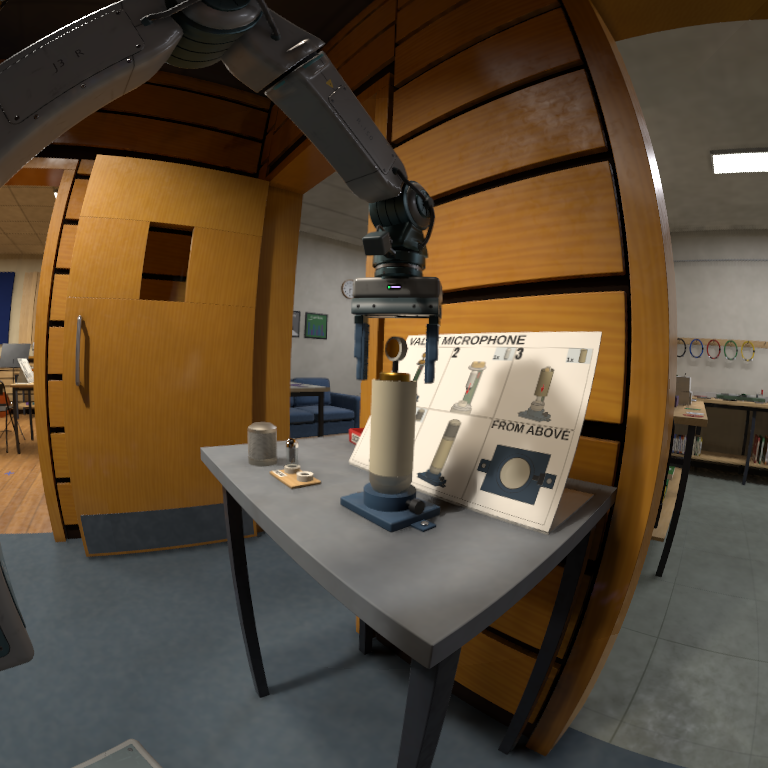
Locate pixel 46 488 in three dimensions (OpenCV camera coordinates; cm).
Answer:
(-180.2, 55.8, 128.8)

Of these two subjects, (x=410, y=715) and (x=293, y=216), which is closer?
(x=410, y=715)

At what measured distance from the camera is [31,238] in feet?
11.293

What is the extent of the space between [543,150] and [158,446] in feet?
6.270

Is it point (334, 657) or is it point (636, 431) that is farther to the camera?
point (334, 657)

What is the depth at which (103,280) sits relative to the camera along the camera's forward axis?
1.307 meters

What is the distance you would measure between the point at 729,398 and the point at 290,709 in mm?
4483

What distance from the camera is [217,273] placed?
1.672m

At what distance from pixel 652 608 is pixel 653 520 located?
106.4cm

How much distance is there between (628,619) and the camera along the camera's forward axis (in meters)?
1.072

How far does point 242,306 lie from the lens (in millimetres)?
1776

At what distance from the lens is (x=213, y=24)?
17.6 centimetres

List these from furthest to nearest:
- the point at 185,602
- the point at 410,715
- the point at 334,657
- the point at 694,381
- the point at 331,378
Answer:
the point at 331,378 → the point at 694,381 → the point at 185,602 → the point at 334,657 → the point at 410,715

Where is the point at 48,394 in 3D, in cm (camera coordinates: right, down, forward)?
(-173.8, 5.4, 131.5)

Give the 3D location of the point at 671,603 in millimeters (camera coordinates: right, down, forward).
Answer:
(1331, 1016, 1087)

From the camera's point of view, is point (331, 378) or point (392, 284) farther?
point (331, 378)

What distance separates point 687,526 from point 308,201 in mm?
4795

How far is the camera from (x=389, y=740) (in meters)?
0.661

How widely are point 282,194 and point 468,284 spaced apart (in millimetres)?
1622

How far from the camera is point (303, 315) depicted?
494.8 centimetres

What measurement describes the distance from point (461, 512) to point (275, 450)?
0.377 metres

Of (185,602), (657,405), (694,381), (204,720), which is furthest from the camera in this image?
(694,381)

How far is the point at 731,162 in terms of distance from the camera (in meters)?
1.572
